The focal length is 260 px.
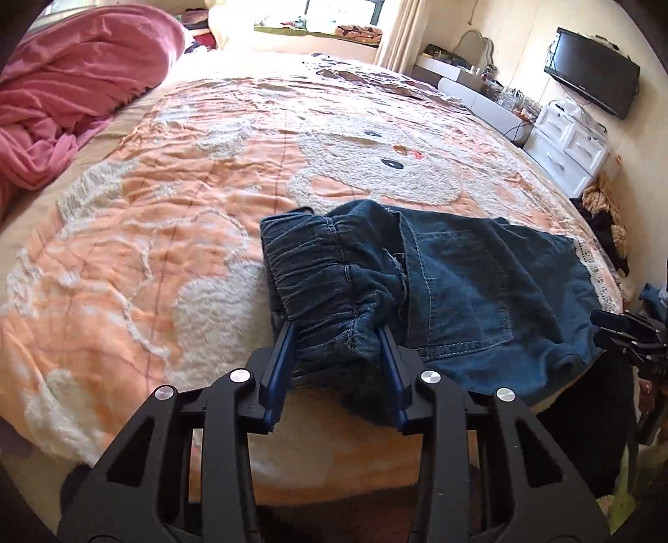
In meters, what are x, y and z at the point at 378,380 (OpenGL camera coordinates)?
(0.019, -0.050, -0.103)

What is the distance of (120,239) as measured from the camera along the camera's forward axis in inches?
6.15

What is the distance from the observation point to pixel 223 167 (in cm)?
25.0

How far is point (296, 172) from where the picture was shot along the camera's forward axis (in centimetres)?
27.2

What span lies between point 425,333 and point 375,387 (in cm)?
4.2

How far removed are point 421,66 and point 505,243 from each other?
2973 mm

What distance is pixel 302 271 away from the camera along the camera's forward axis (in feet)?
0.398

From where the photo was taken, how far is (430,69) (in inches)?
76.39

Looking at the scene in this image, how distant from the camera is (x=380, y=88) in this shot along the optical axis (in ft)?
2.419

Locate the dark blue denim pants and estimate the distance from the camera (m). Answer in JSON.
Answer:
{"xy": [459, 284], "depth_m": 0.154}

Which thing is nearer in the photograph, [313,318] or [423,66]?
[313,318]

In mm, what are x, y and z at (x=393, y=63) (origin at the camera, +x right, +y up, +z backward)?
(639, 2169, -2069)

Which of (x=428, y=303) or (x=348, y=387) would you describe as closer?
(x=348, y=387)

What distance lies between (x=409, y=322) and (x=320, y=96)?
589mm

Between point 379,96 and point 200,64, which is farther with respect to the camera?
point 200,64

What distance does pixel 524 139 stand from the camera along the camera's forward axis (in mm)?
1181

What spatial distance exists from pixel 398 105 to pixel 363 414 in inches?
29.21

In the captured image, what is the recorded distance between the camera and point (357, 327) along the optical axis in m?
0.107
